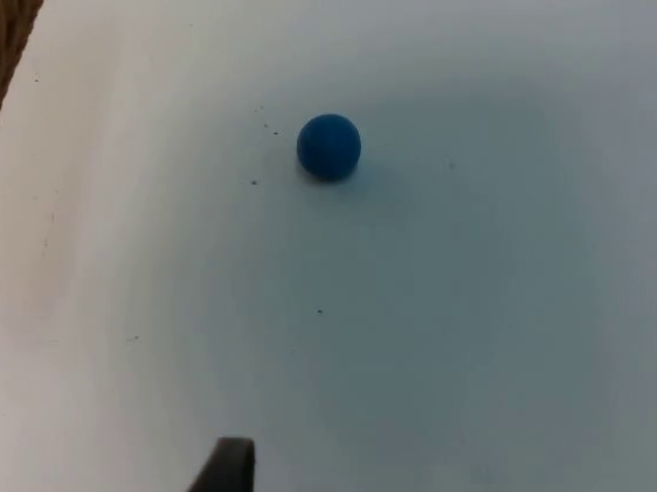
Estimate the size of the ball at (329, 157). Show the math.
True size ≈ 4.5 cm
Edge pixels: (329, 113), (329, 182)
Size in pixels = 182 - 113 = 69 px
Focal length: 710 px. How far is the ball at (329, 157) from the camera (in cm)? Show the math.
Depth = focal length · true size / size in pixels = 710 · 4.5 / 69 = 46.3 cm
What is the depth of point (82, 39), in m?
0.610
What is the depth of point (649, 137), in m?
0.467
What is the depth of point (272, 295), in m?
0.448
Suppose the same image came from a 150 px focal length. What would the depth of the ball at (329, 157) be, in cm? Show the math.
Depth = focal length · true size / size in pixels = 150 · 4.5 / 69 = 9.8 cm
